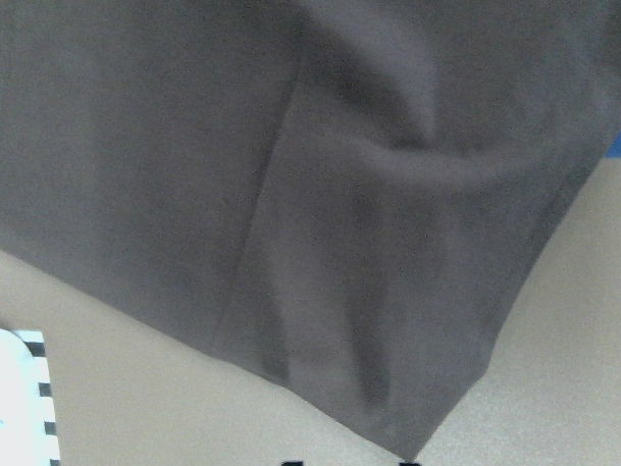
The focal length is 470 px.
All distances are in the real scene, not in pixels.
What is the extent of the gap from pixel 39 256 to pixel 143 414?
84 mm

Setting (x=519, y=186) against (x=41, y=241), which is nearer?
(x=519, y=186)

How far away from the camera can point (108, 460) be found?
0.218m

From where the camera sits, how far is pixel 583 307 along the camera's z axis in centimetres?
18.4

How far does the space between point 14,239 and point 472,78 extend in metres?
0.200

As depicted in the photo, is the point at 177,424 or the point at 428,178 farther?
the point at 177,424

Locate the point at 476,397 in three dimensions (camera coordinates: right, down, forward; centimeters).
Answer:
(6.9, 6.8, 19.4)

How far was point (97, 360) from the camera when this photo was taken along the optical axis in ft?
0.690

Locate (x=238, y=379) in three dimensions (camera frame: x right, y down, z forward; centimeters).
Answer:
(-3.1, 6.4, 20.5)

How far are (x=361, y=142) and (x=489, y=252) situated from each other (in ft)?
0.217

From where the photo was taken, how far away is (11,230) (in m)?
0.204

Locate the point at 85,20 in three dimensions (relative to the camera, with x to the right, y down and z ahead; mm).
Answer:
(-89, -84, 186)

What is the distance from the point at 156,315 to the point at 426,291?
114mm

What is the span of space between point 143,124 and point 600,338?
0.658 ft

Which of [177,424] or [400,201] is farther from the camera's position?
[177,424]

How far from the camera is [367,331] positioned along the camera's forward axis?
19.3 cm

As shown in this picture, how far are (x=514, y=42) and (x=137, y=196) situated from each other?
0.515 feet

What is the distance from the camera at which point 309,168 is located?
18.6cm

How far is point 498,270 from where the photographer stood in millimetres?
186

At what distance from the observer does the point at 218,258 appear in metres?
0.196

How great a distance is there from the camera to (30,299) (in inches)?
8.21
